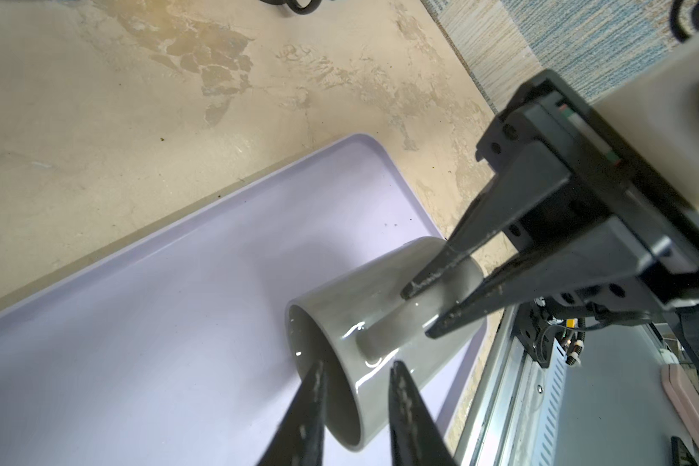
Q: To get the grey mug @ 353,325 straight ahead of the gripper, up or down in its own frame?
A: In the end effector's frame, the vertical direction toward the grey mug @ 353,325 is down.
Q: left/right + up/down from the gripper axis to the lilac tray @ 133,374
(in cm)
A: It's 13.3 cm left and 6.2 cm down in the gripper's frame.
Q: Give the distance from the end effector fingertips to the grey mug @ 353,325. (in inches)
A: About 1.9 in straight-line.
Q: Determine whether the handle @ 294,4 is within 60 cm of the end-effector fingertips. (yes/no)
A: yes
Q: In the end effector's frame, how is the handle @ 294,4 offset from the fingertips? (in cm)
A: The hand-frame displacement from the fingertips to the handle @ 294,4 is 8.0 cm left, 14.5 cm up and 33.7 cm forward.
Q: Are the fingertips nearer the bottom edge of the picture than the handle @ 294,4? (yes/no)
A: Yes.
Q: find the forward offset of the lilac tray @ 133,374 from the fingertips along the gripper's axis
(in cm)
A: 4.5 cm or so.
